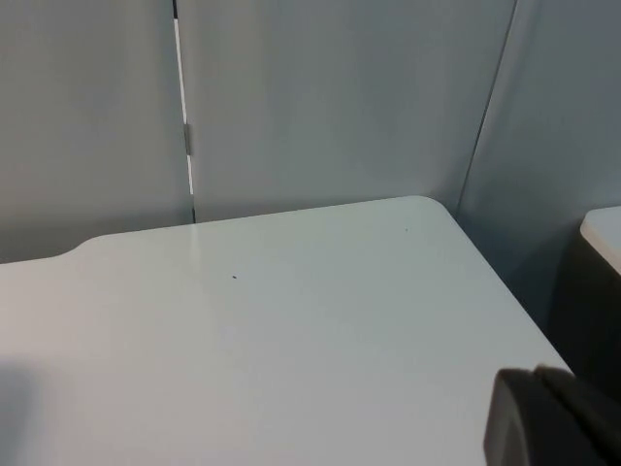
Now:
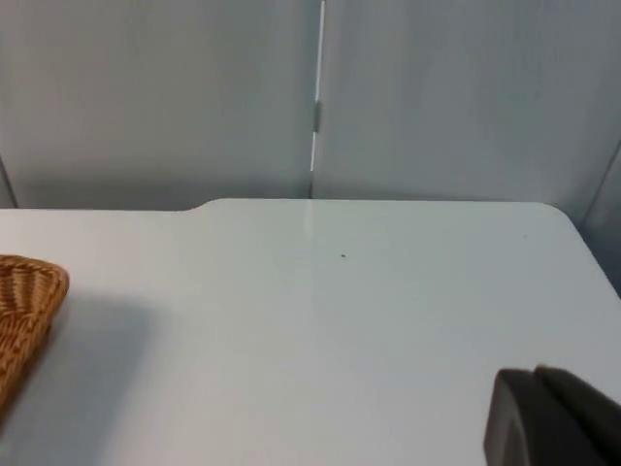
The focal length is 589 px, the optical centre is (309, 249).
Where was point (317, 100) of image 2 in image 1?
[186, 123]
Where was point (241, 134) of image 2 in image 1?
[109, 167]
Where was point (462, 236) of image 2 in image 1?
[349, 238]
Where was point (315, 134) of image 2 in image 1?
[190, 157]
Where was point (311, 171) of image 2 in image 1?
[192, 194]
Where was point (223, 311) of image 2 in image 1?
[116, 355]
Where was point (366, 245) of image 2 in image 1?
[257, 261]
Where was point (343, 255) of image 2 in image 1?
[234, 276]
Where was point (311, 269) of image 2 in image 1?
[205, 295]
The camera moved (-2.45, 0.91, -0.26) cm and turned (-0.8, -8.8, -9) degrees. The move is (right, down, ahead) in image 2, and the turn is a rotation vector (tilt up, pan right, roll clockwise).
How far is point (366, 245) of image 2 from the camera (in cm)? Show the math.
In image 1: (257, 261)
Lens distortion: small
Without the rotation = (257, 261) rotated by (0.8, 8.8, 9) degrees = (347, 252)
Disparity in x = 347 - 366 = -19 px
Pixels from centre = 347 - 309 = 38 px
Depth = (focal length × move right - pixels from centre × move ahead) / disparity = (589 × (-2.45) - 38 × (-0.26)) / (-19) = (-1443.05 - (-9.88)) / (-19) = -1433.17 / (-19) = 75.4 cm
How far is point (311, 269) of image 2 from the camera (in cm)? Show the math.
In image 1: (205, 295)
Lens distortion: small
Without the rotation = (205, 295) rotated by (0.8, 8.8, 9) degrees = (291, 277)
Disparity in x = 291 - 311 = -20 px
Pixels from centre = 291 - 309 = -18 px
Depth = (focal length × move right - pixels from centre × move ahead) / disparity = (589 × (-2.45) - (-18) × (-0.26)) / (-20) = (-1443.05 - 4.68) / (-20) = -1447.73 / (-20) = 72.4 cm
